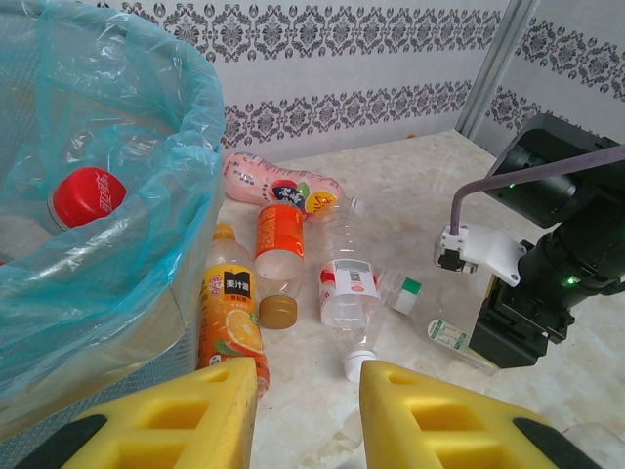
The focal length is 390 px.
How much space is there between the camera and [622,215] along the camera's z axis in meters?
0.250

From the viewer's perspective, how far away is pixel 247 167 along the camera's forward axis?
20.88 inches

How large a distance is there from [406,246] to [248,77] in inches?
13.08

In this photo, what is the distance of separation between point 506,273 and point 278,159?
0.445 m

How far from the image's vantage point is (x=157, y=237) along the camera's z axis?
123 millimetres

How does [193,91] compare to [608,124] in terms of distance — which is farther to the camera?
[608,124]

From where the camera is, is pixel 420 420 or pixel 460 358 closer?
pixel 420 420

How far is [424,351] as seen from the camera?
0.426 metres

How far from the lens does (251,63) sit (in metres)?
0.540

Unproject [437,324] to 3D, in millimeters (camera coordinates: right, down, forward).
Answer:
(146, 96, 424)

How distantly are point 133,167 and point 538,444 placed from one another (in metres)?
0.224

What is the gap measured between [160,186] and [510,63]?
2.877ft

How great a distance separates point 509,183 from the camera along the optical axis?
27.3 centimetres

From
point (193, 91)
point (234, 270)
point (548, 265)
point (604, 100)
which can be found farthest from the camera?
point (604, 100)

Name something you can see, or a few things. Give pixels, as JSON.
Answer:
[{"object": "red-capped clear bottle", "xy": [88, 196]}]

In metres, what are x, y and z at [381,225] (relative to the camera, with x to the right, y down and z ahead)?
(0.113, -0.019, 0.576)

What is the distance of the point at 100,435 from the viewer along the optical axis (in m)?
0.059

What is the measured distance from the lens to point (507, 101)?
80.8 centimetres
